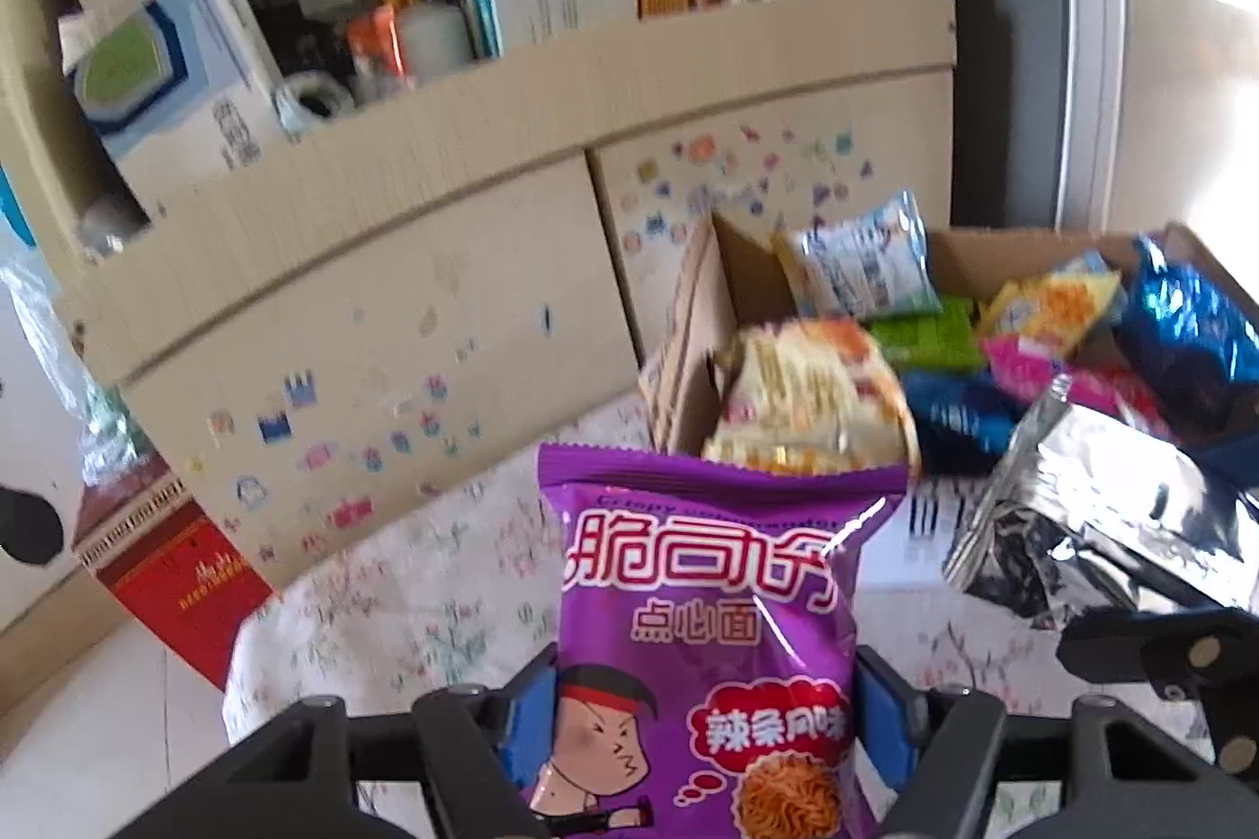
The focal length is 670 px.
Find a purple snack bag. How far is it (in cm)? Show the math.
Pixel: (707, 615)
Endpoints: (558, 639), (853, 658)
Span in the image = sqrt((853 - 558)^2 + (658 - 639)^2) = 296 px
True span: about 6.0 cm
Distance = focal length * true span / span in the image = 670 * 6.0 / 296 = 13.6 cm
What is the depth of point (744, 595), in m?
0.132
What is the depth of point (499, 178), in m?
0.283
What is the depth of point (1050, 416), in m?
0.153
